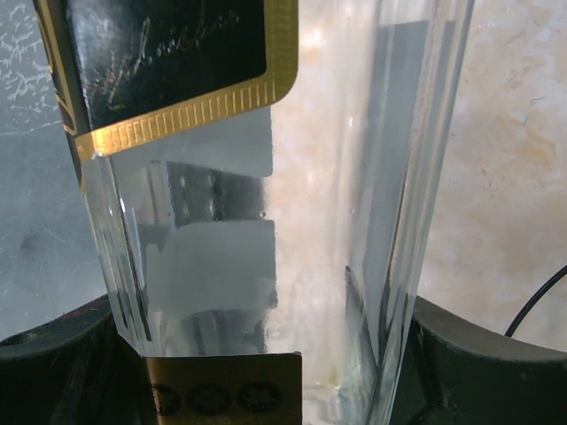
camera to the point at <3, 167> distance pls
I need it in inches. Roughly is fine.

The depth is 17 in.

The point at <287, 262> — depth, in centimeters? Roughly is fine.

That's 7 cm.

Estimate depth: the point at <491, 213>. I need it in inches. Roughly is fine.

It's about 9 in away.

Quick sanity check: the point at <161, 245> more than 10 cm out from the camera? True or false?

false

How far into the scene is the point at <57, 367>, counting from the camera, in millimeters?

About 59 mm from the camera.

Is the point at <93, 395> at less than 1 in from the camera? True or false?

false

